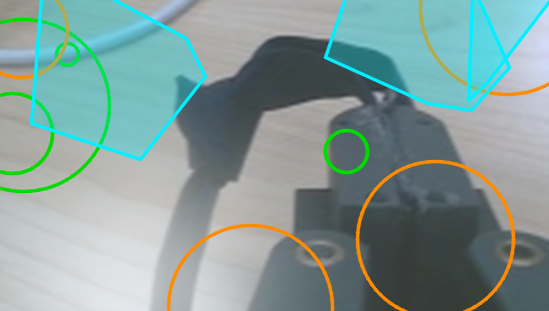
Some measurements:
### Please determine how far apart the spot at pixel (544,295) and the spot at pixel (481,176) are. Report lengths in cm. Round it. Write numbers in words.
thirteen centimetres

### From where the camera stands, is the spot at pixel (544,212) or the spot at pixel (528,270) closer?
the spot at pixel (528,270)

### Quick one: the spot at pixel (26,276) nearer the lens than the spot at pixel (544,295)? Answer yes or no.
no

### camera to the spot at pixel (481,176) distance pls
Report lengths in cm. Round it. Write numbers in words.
eighteen centimetres

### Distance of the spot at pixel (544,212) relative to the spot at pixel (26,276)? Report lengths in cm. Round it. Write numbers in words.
fifteen centimetres

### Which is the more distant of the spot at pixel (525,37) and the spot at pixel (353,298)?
the spot at pixel (525,37)

